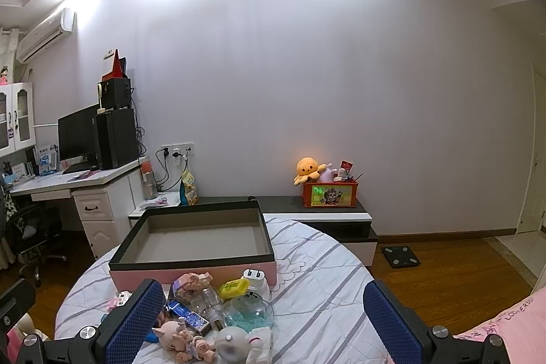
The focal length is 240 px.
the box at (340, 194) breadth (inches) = 5.9
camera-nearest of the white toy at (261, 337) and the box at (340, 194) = white toy
